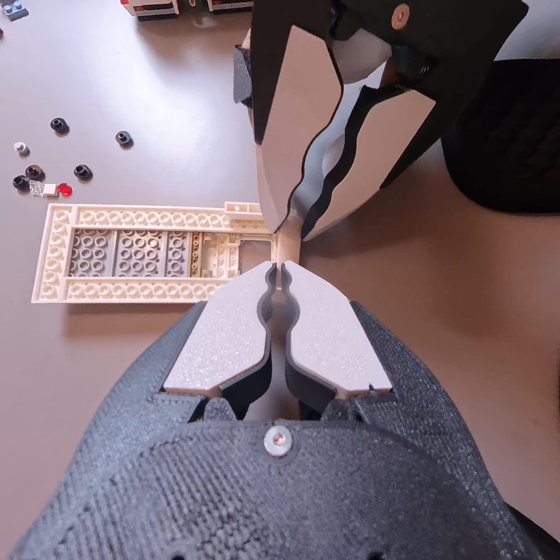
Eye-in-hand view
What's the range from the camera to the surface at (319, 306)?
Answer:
about 0.093 meters
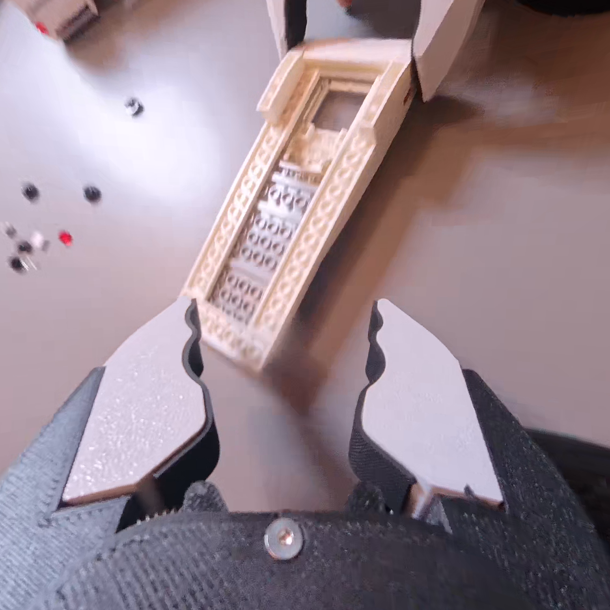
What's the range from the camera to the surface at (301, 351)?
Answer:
about 0.157 meters
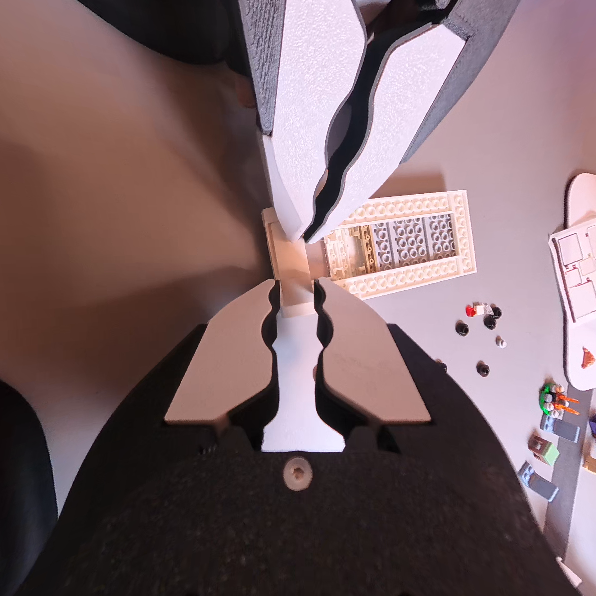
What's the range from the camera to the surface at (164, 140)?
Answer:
about 0.139 meters
